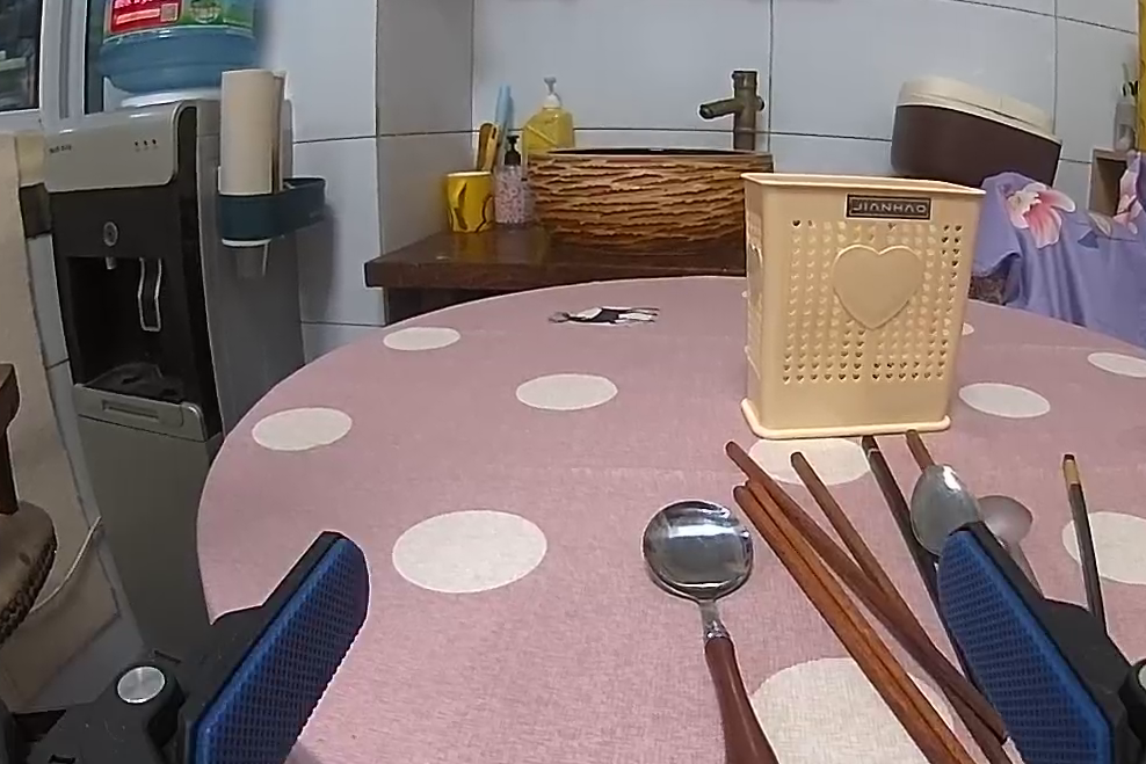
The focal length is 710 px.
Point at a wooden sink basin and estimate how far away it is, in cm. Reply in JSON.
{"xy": [608, 198], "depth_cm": 96.4}
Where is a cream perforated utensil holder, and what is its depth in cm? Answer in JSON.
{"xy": [860, 267], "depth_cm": 39.8}
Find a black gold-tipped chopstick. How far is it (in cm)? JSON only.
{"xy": [1072, 481], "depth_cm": 35.0}
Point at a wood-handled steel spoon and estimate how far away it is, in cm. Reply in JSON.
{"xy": [698, 548], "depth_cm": 28.2}
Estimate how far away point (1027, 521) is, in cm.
31.8
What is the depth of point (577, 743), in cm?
20.0
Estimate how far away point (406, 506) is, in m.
0.34
